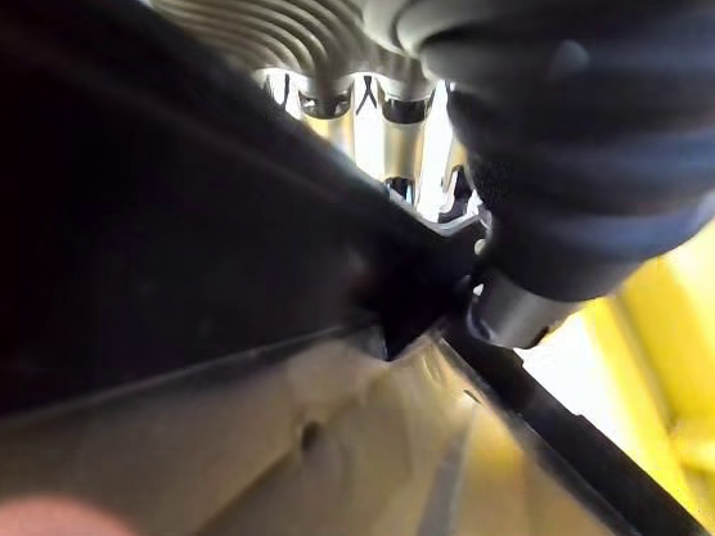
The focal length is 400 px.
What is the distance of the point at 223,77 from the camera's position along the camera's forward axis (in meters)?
0.07

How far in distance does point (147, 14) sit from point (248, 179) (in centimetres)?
2.8

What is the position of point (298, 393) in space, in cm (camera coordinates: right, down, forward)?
(-1.5, 3.2, 10.2)

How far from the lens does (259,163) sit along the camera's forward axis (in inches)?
3.08

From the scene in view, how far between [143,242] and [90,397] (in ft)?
0.09

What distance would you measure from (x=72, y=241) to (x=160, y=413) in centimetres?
3.3

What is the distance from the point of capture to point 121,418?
0.07 meters

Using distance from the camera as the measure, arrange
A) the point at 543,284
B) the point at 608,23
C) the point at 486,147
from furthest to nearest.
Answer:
the point at 543,284
the point at 486,147
the point at 608,23

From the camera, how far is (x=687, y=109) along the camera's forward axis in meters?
0.06

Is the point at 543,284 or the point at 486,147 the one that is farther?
the point at 543,284

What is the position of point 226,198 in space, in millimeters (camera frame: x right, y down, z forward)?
(-24, -13, 75)

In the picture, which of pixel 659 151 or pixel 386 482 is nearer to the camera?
pixel 659 151

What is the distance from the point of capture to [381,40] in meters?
0.07

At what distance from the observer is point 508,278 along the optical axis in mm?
105

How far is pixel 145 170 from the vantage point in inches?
2.52

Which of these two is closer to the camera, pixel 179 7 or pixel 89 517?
pixel 89 517

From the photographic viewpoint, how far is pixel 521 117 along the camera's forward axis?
0.217 ft

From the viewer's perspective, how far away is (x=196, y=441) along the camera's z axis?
2.93 inches

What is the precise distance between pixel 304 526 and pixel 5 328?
6.8 centimetres

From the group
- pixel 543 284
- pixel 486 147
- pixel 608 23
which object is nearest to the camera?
pixel 608 23

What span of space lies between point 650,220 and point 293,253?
71 mm

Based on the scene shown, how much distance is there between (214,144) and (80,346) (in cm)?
3.9

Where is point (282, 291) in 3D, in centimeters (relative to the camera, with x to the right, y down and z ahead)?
(-1.7, 0.5, 9.1)
